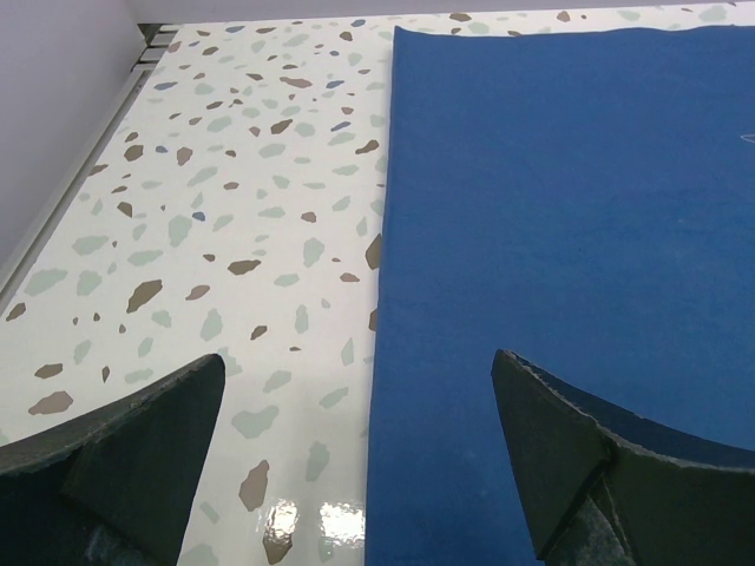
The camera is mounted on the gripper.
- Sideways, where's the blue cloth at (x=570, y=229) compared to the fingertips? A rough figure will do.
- Right by 12 cm.
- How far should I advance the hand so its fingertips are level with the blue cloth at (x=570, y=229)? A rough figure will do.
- About 12 cm.
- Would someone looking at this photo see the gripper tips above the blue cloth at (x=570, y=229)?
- No.
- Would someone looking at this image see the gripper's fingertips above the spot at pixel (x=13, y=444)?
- Yes.
